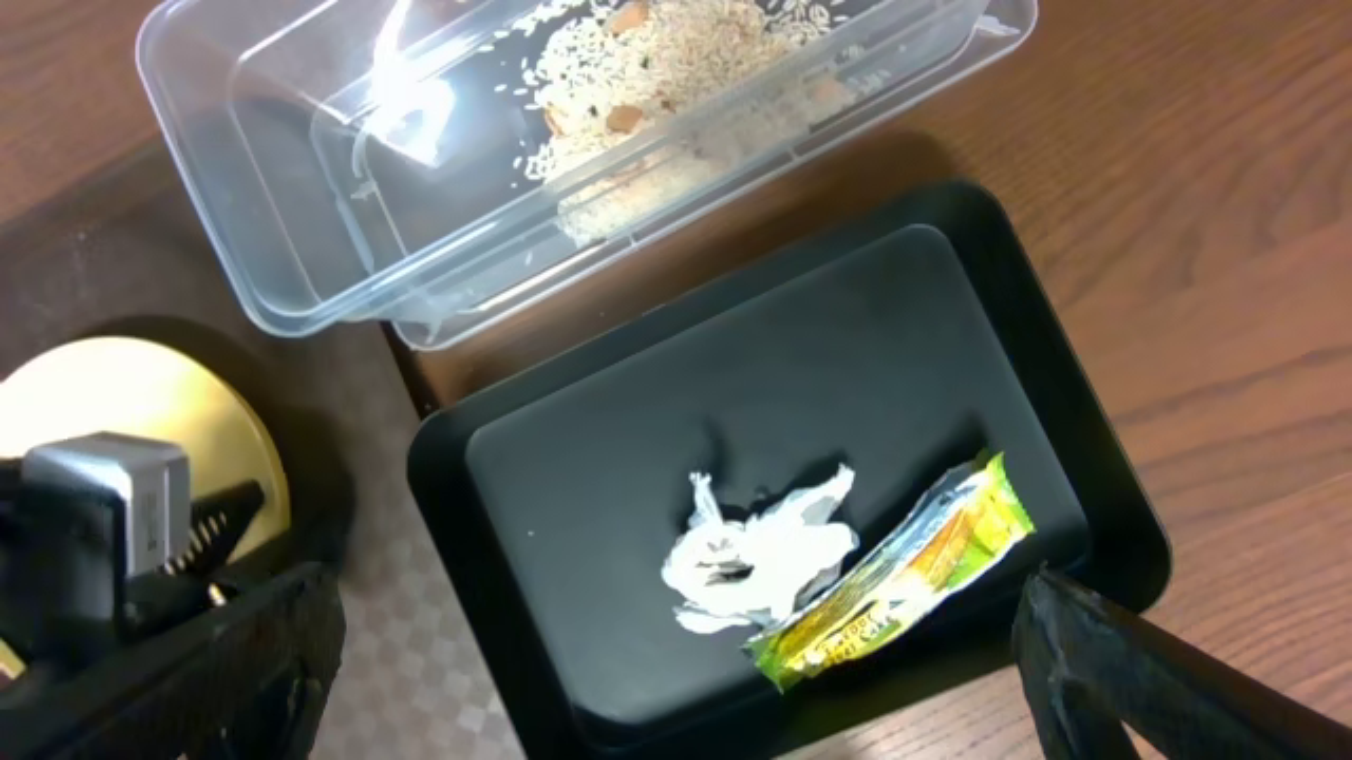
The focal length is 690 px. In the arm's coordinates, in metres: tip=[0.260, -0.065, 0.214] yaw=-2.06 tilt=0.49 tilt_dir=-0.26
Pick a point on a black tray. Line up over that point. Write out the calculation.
Black tray: at (632, 423)
Going straight down, the gripper lands at: (731, 477)
Gap right in the image ≈ -0.046 m
Gap up in the image ≈ 0.025 m
Image right, in the arm's axes = (cos(yaw), sin(yaw)) = (cos(-2.06), sin(-2.06)) = (-0.470, -0.883)
Image up, in the arm's axes = (-sin(yaw), cos(yaw)) = (0.883, -0.470)
Move = gap right × image right + gap up × image up = -0.046 × (-0.470, -0.883) + 0.025 × (0.883, -0.470) = (0.044, 0.029) m
Goal = tip + move = (0.260, -0.065) + (0.044, 0.029) = (0.304, -0.036) m
Length of the move = √(0.044² + 0.029²) = 0.053 m
Lined up to begin with (within 0.02 m)? 0.053 ≥ 0.02, so no
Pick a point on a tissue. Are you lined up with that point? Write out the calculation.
Tissue: at (753, 552)
Going straight down, the gripper lands at: (731, 477)
Gap right in the image ≈ 0.010 m
Gap up in the image ≈ -0.030 m
Image right, in the arm's axes = (cos(yaw), sin(yaw)) = (cos(-2.06), sin(-2.06)) = (-0.470, -0.883)
Image up, in the arm's axes = (-sin(yaw), cos(yaw)) = (0.883, -0.470)
Move = gap right × image right + gap up × image up = 0.010 × (-0.470, -0.883) + (-0.030) × (0.883, -0.470) = (-0.031, 0.005) m
Goal = tip + move = (0.260, -0.065) + (-0.031, 0.005) = (0.229, -0.060) m
Length of the move = √((-0.031)² + 0.005²) = 0.031 m
Lined up (within 0.02 m)? 0.031 ≥ 0.02, so no
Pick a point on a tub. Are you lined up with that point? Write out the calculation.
Tub: at (317, 275)
Going straight down, the gripper lands at: (731, 477)
Gap right in the image ≈ -0.158 m
Gap up in the image ≈ 0.082 m
Image right, in the arm's axes = (cos(yaw), sin(yaw)) = (cos(-2.06), sin(-2.06)) = (-0.470, -0.883)
Image up, in the arm's axes = (-sin(yaw), cos(yaw)) = (0.883, -0.470)
Move = gap right × image right + gap up × image up = -0.158 × (-0.470, -0.883) + 0.082 × (0.883, -0.470) = (0.147, 0.101) m
Goal = tip + move = (0.260, -0.065) + (0.147, 0.101) = (0.407, 0.036) m
Length of the move = √(0.147² + 0.101²) = 0.178 m
Lined up (within 0.02 m)? 0.178 ≥ 0.02, so no
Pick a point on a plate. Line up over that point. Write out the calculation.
Plate: at (127, 412)
Going straight down, the gripper lands at: (731, 477)
Gap right in the image ≈ -0.314 m
Gap up in the image ≈ 0.028 m
Image right, in the arm's axes = (cos(yaw), sin(yaw)) = (cos(-2.06), sin(-2.06)) = (-0.470, -0.883)
Image up, in the arm's axes = (-sin(yaw), cos(yaw)) = (0.883, -0.470)
Move = gap right × image right + gap up × image up = -0.314 × (-0.470, -0.883) + 0.028 × (0.883, -0.470) = (0.172, 0.264) m
Goal = tip + move = (0.260, -0.065) + (0.172, 0.264) = (0.432, 0.199) m
Length of the move = √(0.172² + 0.264²) = 0.315 m
Lined up to begin with (within 0.02 m)? 0.315 ≥ 0.02, so no
